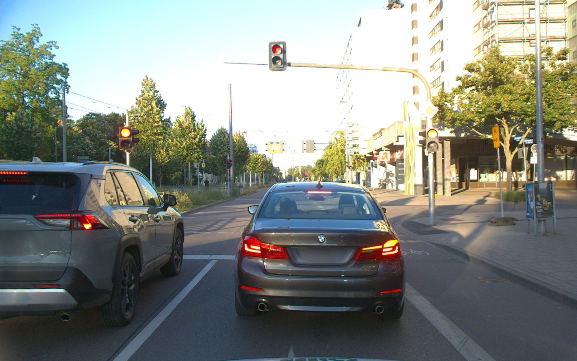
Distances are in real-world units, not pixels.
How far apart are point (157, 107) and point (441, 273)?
20511 millimetres

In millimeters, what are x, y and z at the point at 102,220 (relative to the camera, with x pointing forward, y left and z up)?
(4527, 1784, -385)

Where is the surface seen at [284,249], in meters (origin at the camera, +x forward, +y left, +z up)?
(4.55, 0.08, -0.64)

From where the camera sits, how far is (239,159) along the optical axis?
62214 millimetres

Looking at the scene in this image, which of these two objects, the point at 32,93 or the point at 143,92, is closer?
the point at 143,92

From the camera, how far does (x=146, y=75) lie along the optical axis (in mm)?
26177

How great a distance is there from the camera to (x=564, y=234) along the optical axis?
11.6 m

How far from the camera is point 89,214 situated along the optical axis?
4.33 m

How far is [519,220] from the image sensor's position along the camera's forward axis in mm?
15070

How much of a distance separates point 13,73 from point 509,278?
6891 centimetres

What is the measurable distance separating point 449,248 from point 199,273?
5884 mm

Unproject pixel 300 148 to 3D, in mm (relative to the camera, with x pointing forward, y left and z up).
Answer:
(75093, -1164, 4327)

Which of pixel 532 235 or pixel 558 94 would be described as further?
pixel 558 94

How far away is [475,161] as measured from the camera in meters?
48.0

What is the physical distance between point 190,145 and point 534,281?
1153 inches

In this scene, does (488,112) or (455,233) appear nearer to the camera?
(455,233)

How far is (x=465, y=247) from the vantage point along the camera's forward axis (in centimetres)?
1032

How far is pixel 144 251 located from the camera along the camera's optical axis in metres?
5.50

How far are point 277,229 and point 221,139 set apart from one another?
47.9 m

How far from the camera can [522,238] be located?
11.4 metres

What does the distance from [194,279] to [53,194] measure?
339cm

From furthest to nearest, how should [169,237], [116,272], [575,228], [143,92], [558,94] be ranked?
[558,94] > [143,92] > [575,228] > [169,237] > [116,272]

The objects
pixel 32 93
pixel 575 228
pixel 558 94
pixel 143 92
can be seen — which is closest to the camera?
pixel 575 228
